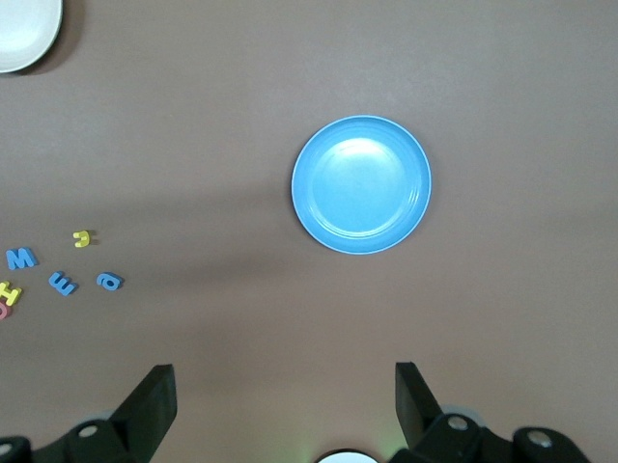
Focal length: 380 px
the point at column 472, row 239 camera depth (centimetres):
57
depth to the blue plate @ column 362, row 184 (centimetres):
55
estimated 3D distance, the point at column 325, row 186 to the blue plate @ column 362, row 184 (centimetres):
5
Euclidean the point at column 472, row 239–the point at column 57, row 62 (centimetres):
65
